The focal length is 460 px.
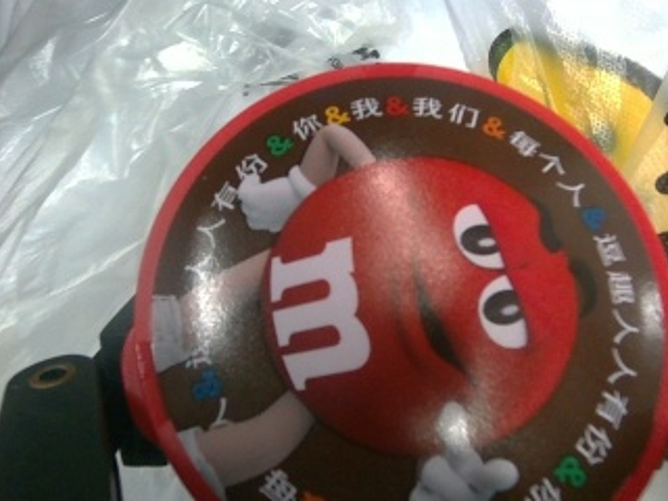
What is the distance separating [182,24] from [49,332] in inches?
3.57

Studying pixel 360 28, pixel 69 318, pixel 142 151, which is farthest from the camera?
pixel 360 28

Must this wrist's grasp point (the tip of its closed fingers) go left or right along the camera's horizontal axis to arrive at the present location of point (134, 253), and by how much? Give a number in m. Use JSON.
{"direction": "left", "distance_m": 0.060}

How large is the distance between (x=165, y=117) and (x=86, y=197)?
0.100ft

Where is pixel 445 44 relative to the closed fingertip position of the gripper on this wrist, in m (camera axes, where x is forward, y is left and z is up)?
(0.061, -0.035, 0.085)

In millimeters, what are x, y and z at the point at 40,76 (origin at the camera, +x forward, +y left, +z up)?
(144, 94, 56)

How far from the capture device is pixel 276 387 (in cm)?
4.5

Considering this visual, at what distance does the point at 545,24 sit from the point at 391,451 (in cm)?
16.2

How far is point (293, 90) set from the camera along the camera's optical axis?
5.6cm

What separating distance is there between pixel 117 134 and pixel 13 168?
0.04m

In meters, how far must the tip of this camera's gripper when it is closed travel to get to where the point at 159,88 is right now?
0.08

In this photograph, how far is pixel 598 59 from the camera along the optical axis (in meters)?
0.15

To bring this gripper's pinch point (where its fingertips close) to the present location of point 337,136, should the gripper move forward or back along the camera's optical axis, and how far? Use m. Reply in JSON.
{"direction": "back", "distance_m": 0.060}

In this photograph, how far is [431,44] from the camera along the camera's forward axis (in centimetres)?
17.3

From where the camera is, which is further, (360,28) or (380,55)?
(380,55)

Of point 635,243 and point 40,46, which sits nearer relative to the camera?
point 635,243

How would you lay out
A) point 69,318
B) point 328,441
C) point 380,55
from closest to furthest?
point 328,441, point 69,318, point 380,55

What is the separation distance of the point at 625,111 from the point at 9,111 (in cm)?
19.3

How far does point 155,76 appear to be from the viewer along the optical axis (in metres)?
0.13

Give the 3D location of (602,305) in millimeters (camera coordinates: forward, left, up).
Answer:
(48, -28, -6)

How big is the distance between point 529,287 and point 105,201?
11.0 centimetres

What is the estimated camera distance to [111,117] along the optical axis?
125 mm

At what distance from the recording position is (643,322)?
0.05 meters

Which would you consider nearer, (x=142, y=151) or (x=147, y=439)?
(x=147, y=439)

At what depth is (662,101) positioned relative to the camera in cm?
12.6

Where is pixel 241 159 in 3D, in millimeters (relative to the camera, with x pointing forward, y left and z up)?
(52, 11, 10)

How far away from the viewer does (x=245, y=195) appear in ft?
0.17
